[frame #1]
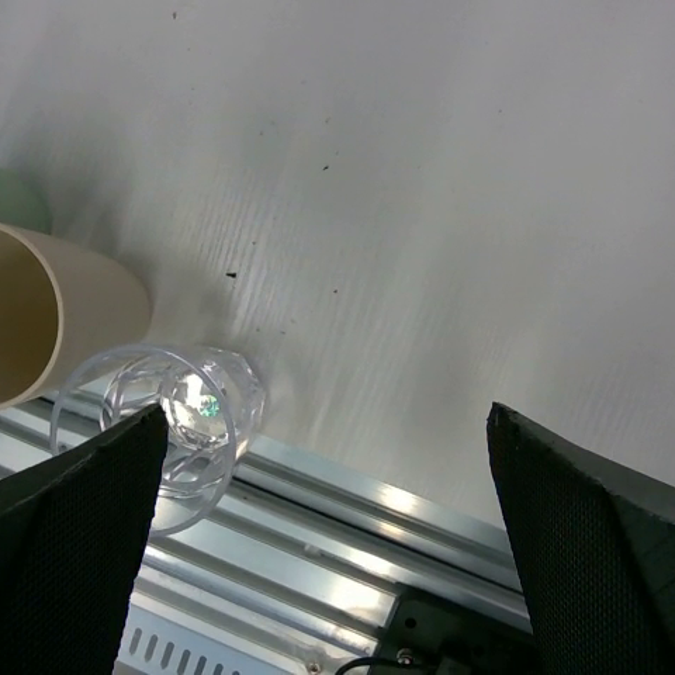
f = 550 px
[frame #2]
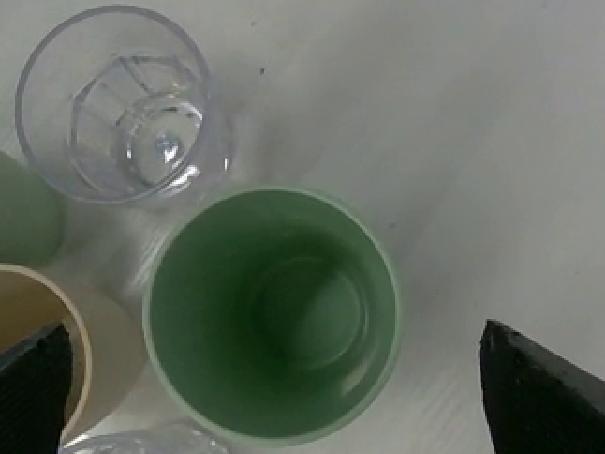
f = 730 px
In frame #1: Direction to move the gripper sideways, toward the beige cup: left.
